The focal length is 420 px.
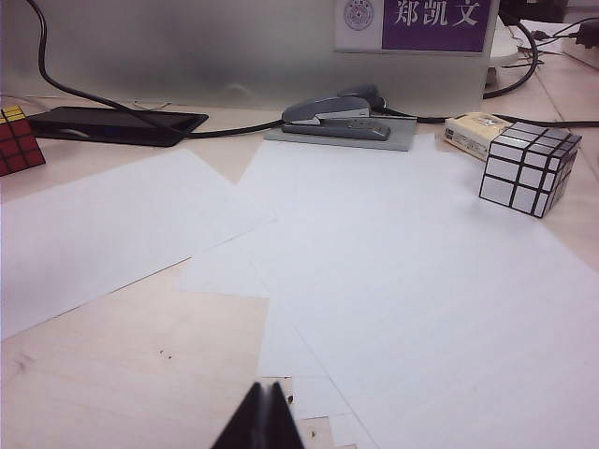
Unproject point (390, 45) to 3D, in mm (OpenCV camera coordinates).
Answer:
(106, -220, 529)

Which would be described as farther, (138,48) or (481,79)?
(138,48)

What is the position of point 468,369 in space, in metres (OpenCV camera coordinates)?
(0.096, 0.086, 0.250)

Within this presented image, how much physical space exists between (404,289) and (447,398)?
3.39 inches

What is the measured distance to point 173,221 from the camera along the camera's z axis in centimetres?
39.5

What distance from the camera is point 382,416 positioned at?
0.753ft

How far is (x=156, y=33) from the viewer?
613mm

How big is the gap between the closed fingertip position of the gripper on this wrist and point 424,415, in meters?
0.17

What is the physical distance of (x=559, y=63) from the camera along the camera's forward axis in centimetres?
74.4

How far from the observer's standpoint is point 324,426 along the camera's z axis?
227 mm

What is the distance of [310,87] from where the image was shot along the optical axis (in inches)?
23.31

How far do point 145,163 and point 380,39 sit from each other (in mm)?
322

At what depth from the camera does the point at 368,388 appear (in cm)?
24.3

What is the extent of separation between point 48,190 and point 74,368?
26.3 centimetres

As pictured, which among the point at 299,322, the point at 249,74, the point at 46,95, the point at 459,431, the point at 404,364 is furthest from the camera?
the point at 46,95

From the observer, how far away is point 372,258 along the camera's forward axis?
337 mm

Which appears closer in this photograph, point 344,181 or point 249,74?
point 344,181

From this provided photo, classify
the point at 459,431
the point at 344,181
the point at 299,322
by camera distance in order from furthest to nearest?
the point at 344,181 > the point at 299,322 > the point at 459,431

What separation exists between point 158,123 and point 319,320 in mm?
394

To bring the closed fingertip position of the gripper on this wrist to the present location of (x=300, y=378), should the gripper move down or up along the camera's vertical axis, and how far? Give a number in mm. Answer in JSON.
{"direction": "down", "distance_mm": 54}

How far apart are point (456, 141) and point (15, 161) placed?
1.657ft

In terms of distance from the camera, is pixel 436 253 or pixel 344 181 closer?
pixel 436 253

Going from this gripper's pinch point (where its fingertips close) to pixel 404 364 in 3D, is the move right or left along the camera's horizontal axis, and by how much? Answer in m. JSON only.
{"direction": "right", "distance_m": 0.069}

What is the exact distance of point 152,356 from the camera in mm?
270

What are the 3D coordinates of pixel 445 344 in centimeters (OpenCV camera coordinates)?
(8.7, 7.6, 26.6)

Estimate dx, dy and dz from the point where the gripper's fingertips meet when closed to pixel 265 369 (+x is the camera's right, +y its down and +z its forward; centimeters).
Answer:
(-1.5, 5.1, 16.1)

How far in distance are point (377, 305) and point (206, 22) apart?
0.48 meters
